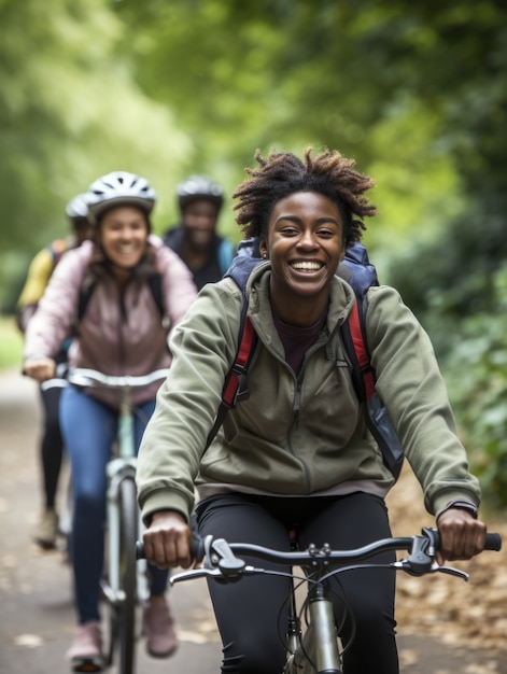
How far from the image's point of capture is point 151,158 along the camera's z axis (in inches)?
1799

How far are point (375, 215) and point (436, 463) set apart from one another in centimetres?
129

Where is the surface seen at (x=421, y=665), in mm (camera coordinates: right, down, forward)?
(836, 1637, 11742)

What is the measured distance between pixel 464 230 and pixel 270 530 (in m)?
21.6

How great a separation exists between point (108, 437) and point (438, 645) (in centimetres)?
232

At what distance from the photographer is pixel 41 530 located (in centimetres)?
1509

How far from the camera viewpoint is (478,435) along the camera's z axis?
1762cm

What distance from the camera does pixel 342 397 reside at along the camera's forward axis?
6715 mm

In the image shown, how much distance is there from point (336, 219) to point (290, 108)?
1273 inches

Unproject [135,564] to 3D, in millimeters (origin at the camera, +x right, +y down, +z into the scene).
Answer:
(-535, 1029, 10656)

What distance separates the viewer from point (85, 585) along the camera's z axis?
1098cm

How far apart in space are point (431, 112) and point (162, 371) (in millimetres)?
20327

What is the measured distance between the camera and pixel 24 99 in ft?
121

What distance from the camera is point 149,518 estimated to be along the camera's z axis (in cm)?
572

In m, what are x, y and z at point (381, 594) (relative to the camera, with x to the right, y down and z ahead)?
(0.34, 0.68, 6.23)

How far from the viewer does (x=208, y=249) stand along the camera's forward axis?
52.3 feet

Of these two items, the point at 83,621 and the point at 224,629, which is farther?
the point at 83,621

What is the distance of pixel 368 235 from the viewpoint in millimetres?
51219

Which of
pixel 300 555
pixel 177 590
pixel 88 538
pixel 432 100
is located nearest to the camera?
pixel 300 555

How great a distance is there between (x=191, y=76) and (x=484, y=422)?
33.3 m

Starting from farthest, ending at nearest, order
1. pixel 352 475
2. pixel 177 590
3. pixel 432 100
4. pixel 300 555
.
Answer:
pixel 432 100
pixel 177 590
pixel 352 475
pixel 300 555

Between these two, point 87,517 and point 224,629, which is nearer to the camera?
point 224,629

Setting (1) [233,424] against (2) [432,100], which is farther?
(2) [432,100]
